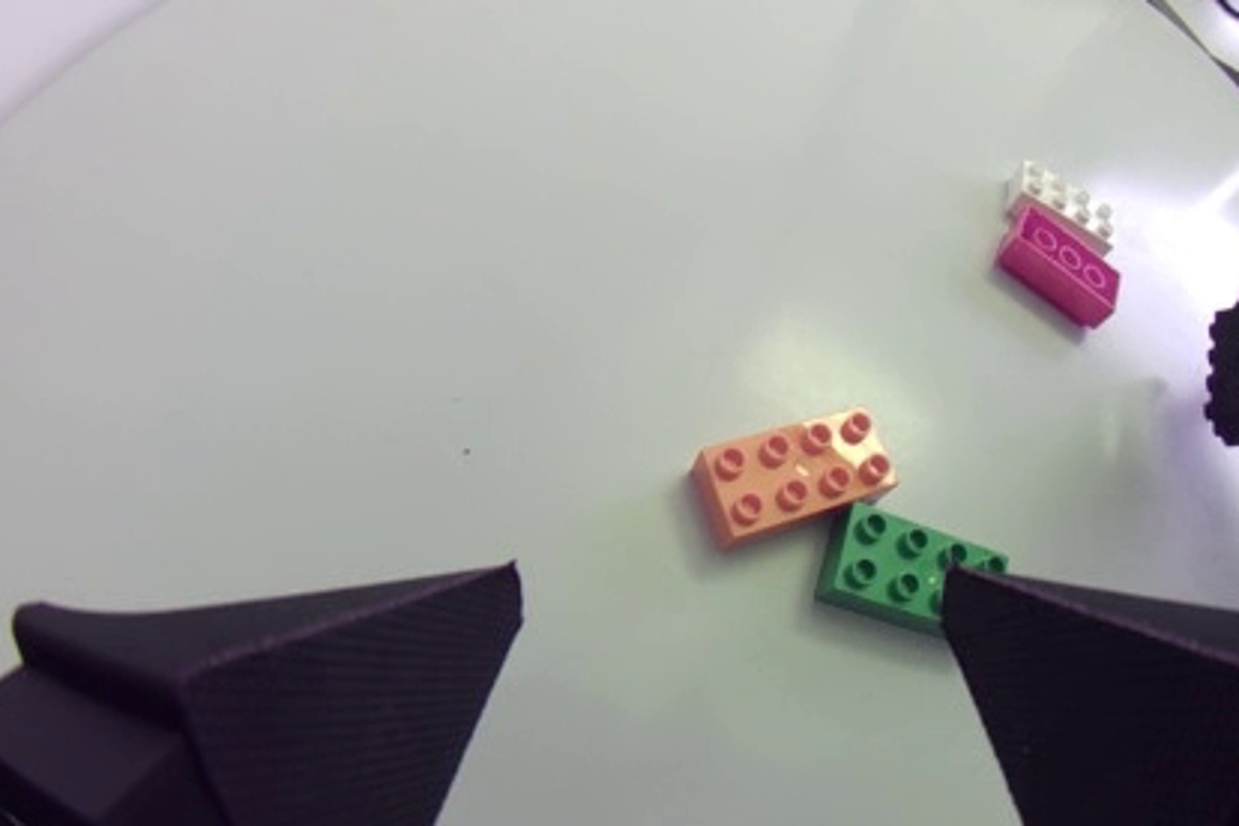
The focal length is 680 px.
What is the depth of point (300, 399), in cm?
21.3
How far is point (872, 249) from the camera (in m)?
0.30
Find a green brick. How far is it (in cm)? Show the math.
Location: (893, 558)
Edge pixels: (893, 625), (926, 528)
Apparent size = sqrt((926 - 893)^2 + (625 - 528)^2) = 102 px
Actual size: about 3.4 cm
Distance = focal length * actual size / apparent size = 680 * 3.4 / 102 = 22.7 cm
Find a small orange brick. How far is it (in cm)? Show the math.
Location: (773, 477)
Edge pixels: (778, 430), (807, 515)
Apparent size = sqrt((807 - 778)^2 + (515 - 430)^2) = 90 px
Actual size: about 2.9 cm
Distance = focal length * actual size / apparent size = 680 * 2.9 / 90 = 21.9 cm
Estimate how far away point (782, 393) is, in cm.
25.6
